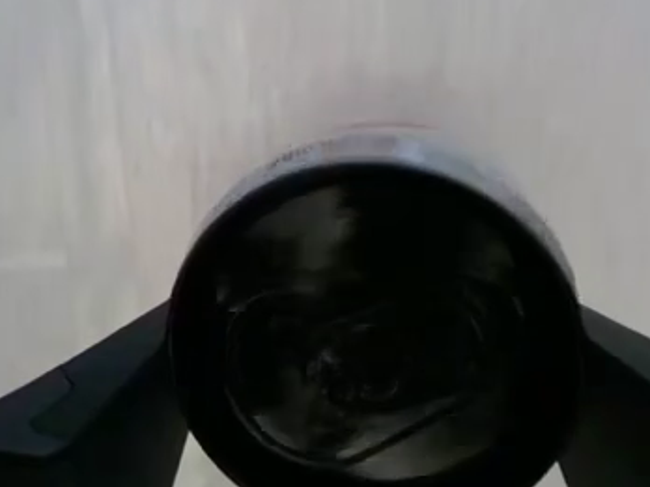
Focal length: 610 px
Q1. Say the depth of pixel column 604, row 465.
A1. 3.1 inches.

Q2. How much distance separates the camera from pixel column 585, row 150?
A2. 9.7 inches, roughly.

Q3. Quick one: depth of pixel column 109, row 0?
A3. It's 8.8 inches away.

